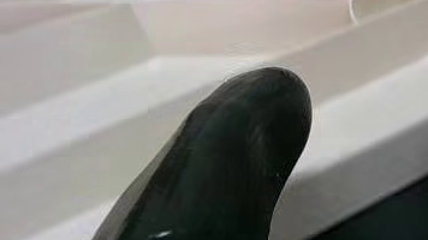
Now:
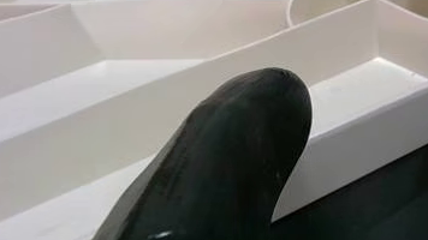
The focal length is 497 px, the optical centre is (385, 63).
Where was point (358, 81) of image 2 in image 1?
[416, 77]
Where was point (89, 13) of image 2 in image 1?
[145, 11]
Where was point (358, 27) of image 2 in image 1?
[417, 23]
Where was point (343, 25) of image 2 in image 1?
[403, 22]
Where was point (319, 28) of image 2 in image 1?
[380, 24]
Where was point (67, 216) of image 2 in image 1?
hidden
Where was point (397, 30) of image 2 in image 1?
out of view
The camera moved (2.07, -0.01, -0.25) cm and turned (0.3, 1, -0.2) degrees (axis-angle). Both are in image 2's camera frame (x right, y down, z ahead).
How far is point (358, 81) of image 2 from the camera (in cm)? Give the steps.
In image 1: (416, 77)
Lens distortion: small
Without the rotation = (416, 77) rotated by (-0.3, -1, 0.2) degrees = (407, 80)
Shift in x = 407 - 358 = 49 px
Pixels from centre = 407 - 385 = 22 px
Depth = (focal length × move right - pixels from centre × move ahead) / shift = (497 × 2.07 - 22 × (-0.25)) / 49 = (1028.79 - (-5.5)) / 49 = 1034.29 / 49 = 21.1 cm
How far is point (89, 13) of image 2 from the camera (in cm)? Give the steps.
In image 1: (145, 11)
Lens distortion: small
Without the rotation = (145, 11) rotated by (-0.3, -1, 0.2) degrees = (135, 12)
Shift in x = 135 - 89 = 46 px
Pixels from centre = 135 - 385 = -250 px
Depth = (focal length × move right - pixels from centre × move ahead) / shift = (497 × 2.07 - (-250) × (-0.25)) / 46 = (1028.79 - 62.5) / 46 = 966.29 / 46 = 21.0 cm
